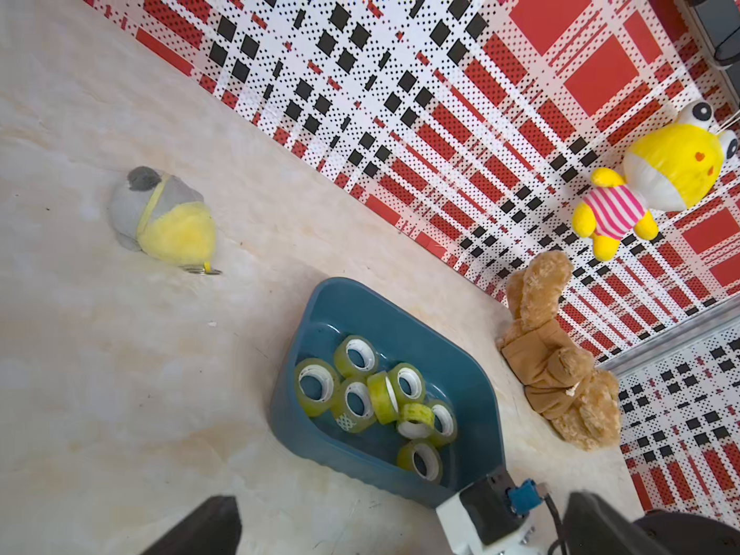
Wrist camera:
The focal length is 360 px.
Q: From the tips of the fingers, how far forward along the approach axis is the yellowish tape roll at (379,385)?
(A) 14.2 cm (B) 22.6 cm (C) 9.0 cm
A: B
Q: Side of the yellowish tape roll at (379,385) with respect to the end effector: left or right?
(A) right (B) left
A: B
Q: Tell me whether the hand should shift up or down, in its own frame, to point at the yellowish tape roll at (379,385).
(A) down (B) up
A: A
